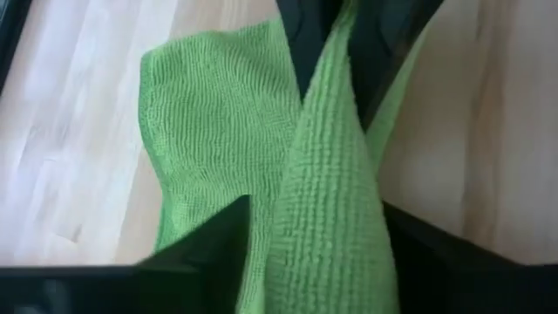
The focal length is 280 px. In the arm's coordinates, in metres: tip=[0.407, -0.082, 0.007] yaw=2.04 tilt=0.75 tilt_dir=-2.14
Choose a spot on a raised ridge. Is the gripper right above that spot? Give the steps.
Raised ridge: pixel (331, 235)
Where the gripper would land: (320, 212)
Offset right in the picture ~ 0.019 m
Offset up in the picture ~ -0.011 m
Picture right, in the arm's axes = (cos(yaw), sin(yaw)) = (cos(2.04), sin(2.04)) = (-0.452, 0.892)
Picture up, in the arm's axes = (-sin(yaw), cos(yaw)) = (-0.892, -0.452)
Move = offset right * picture right + offset up * picture up = 0.019 * (-0.452, 0.892) + (-0.011) * (-0.892, -0.452) = (0.001, 0.022) m
Goal = tip + move = (0.407, -0.082) + (0.001, 0.022) = (0.408, -0.060) m
Length of the move = sqrt(0.001**2 + 0.022**2) = 0.022 m
Lined up (within 0.02 m)? 0.022 >= 0.02, so no
